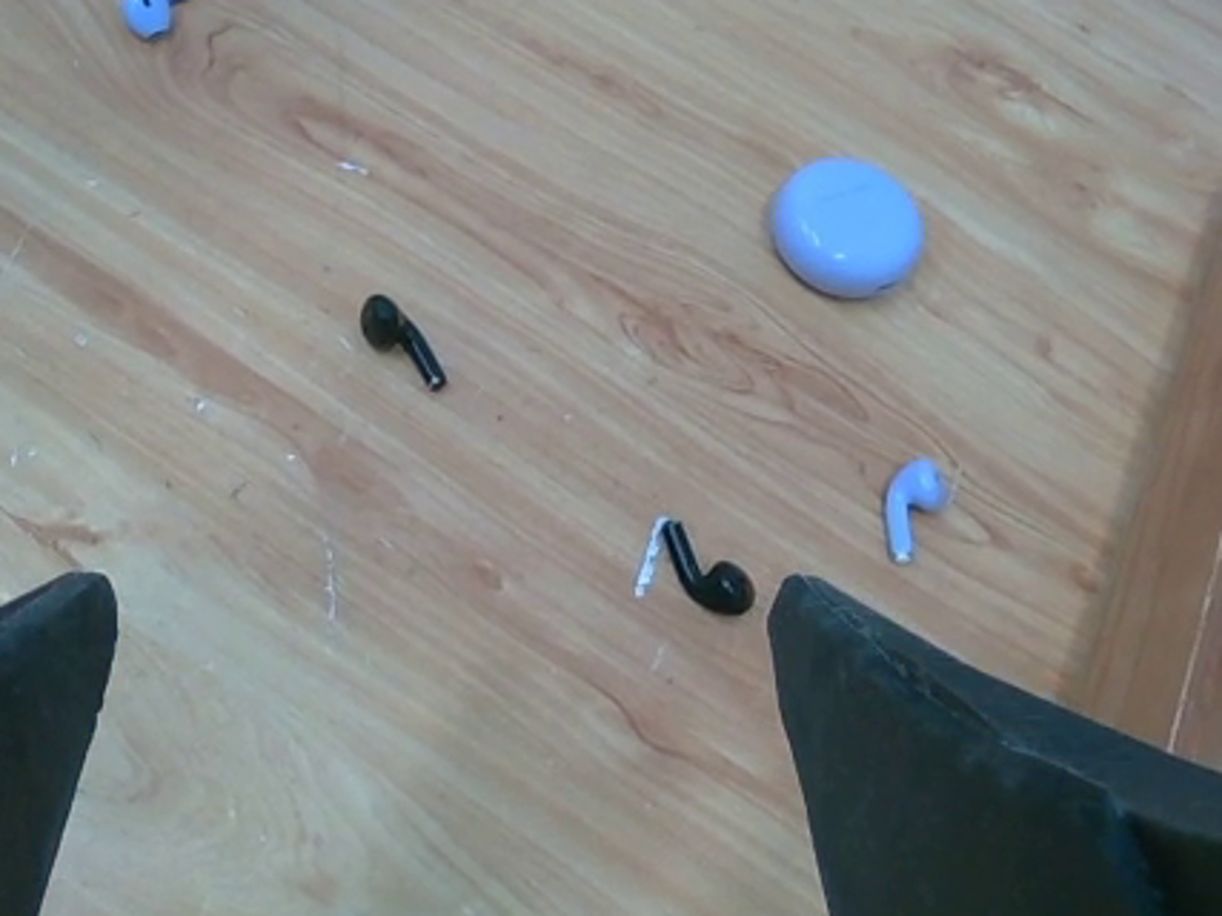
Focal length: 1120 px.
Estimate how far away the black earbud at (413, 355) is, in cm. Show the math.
Physical span: about 3.2 cm
Edges: (364, 306), (443, 385)
Apparent span = sqrt((443 - 364)^2 + (385 - 306)^2) = 112 px
Depth = focal length * physical span / apparent span = 1120 * 3.2 / 112 = 32.0 cm
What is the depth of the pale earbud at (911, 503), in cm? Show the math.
Physical span: about 2.9 cm
Edges: (887, 545), (936, 460)
Apparent span = sqrt((936 - 887)^2 + (545 - 460)^2) = 98 px
Depth = focal length * physical span / apparent span = 1120 * 2.9 / 98 = 33.1 cm
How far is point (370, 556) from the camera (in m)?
0.30
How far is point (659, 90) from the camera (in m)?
0.40
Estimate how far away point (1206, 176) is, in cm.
42.5
